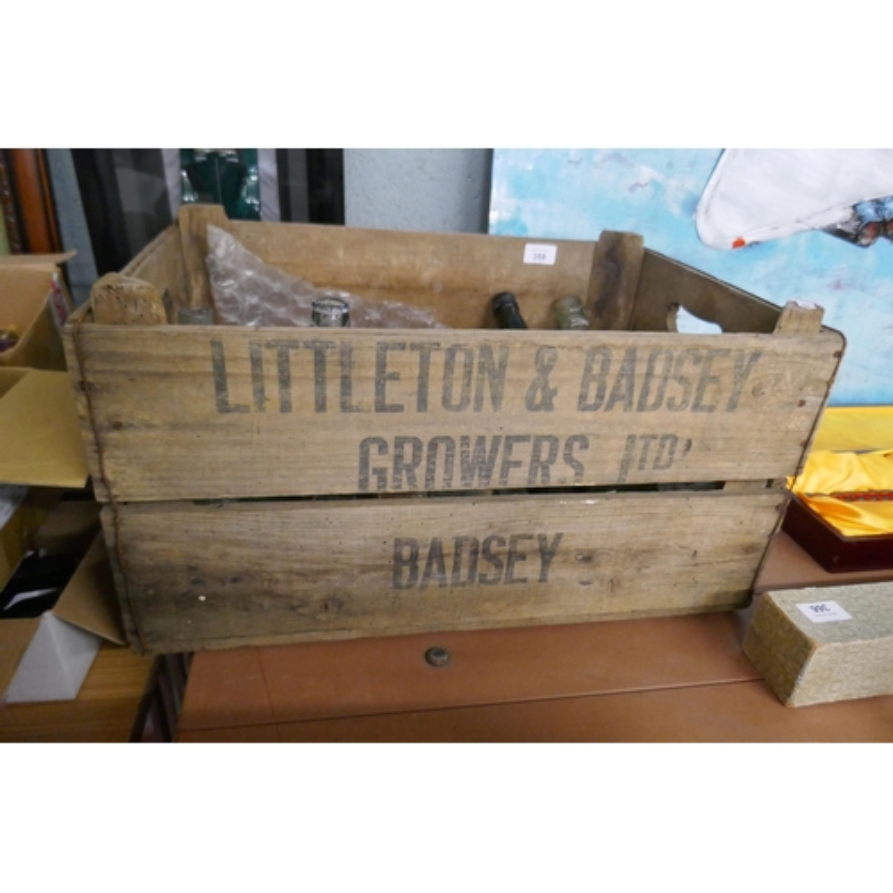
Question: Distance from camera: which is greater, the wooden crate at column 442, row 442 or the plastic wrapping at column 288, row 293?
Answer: The plastic wrapping

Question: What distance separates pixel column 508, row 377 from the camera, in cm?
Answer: About 67.6 cm

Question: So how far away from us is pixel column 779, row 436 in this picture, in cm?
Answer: About 74.4 cm

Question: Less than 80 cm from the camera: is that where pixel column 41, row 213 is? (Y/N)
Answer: N

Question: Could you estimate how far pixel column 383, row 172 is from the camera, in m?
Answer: About 1.112 m

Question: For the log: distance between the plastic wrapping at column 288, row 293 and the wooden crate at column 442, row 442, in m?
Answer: About 0.340 m

